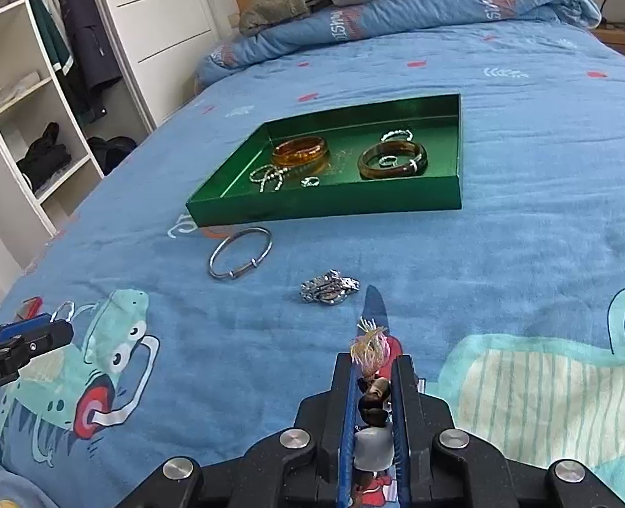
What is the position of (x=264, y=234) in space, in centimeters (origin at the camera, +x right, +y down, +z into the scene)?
(-4.9, -1.9, 38.0)

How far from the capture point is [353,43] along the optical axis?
3.827 feet

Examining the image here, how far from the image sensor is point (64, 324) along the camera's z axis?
23.3cm

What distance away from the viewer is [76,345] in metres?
0.374

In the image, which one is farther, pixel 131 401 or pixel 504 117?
pixel 504 117

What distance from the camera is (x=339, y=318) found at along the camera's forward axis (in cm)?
26.6

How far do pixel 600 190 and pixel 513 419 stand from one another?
234mm

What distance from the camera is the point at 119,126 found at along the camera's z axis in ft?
5.244

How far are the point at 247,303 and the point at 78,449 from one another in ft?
0.713

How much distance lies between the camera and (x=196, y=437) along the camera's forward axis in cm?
23.6

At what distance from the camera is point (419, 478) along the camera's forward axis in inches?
2.61

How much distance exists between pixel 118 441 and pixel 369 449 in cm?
25.9

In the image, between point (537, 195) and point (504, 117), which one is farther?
point (504, 117)

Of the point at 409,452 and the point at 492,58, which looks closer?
the point at 409,452

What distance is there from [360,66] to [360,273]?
742 millimetres

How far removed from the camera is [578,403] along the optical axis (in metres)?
0.157

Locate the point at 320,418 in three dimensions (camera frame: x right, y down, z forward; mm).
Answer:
(1, 42, 90)
